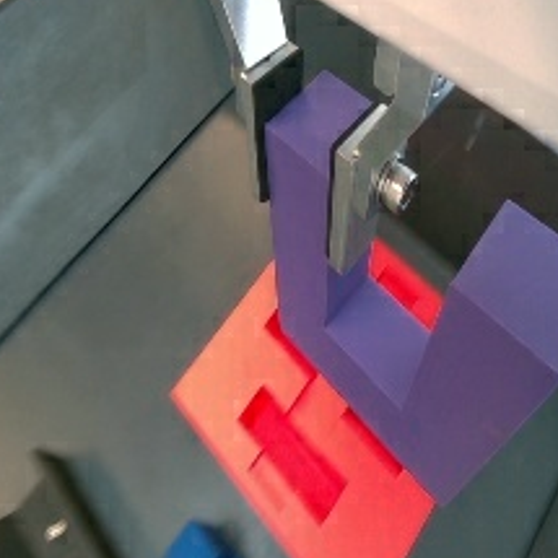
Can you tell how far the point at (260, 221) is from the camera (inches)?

About 20.2 inches from the camera.

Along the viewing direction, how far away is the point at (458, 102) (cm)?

Approximately 37.2 centimetres.

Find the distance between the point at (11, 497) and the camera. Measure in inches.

I'd say 16.7 inches.

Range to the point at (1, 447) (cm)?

Roughly 44.4 centimetres from the viewpoint.

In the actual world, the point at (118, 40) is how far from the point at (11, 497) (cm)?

The distance is about 42.0 centimetres.

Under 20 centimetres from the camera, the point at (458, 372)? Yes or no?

Yes

